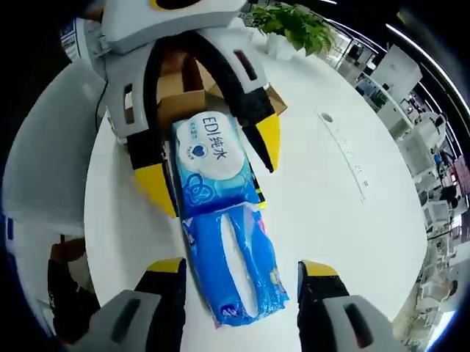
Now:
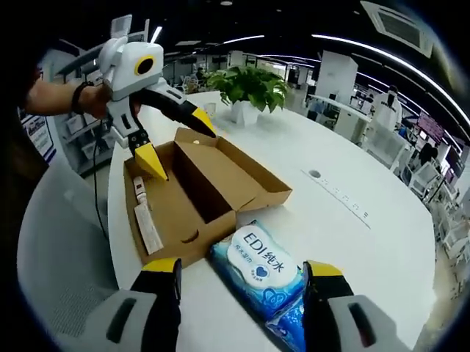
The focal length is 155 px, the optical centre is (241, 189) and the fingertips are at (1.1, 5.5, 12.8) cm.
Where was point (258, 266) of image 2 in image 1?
[199, 145]
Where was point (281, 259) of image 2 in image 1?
[228, 148]
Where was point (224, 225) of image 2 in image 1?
[192, 104]
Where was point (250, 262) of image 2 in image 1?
[194, 139]
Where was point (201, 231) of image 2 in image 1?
[165, 100]
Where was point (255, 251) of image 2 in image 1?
[206, 131]
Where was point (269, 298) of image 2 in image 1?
[192, 185]
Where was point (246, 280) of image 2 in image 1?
[179, 154]
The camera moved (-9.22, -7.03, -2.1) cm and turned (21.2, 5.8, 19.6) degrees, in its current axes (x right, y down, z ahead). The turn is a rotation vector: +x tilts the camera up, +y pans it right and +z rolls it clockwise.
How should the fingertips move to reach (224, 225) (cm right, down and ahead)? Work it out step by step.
Same point in image 1: (192, 104)
Lens distortion: too large to triangulate
Estimated depth ≈ 23.1 cm
Right of the camera ≈ -2.7 cm
Down from the camera ≈ 5.5 cm
Offset = (right, down, depth) − fingertips = (-2.7, 5.5, 23.1) − (1.1, 5.5, 12.8) = (-3.8, 0.0, 10.3) cm
Is that point where the fingertips would close? no
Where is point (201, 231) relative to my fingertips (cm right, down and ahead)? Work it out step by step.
Same point in image 1: (165, 100)
Lens distortion: too large to triangulate
Estimated depth ≈ 20.2 cm
Right of the camera ≈ -5.5 cm
Down from the camera ≈ 5.8 cm
Offset = (right, down, depth) − fingertips = (-5.5, 5.8, 20.2) − (1.1, 5.5, 12.8) = (-6.6, 0.3, 7.4) cm
Is that point where the fingertips would close? no
